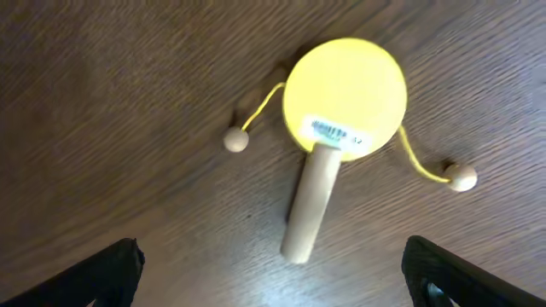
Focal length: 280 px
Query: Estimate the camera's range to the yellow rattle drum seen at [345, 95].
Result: 112 millimetres.
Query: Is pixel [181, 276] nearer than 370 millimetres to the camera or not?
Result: Yes.
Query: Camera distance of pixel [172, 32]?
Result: 128 millimetres.
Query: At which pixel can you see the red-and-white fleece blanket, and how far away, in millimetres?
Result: Not found.
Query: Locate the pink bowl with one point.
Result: Not in frame.
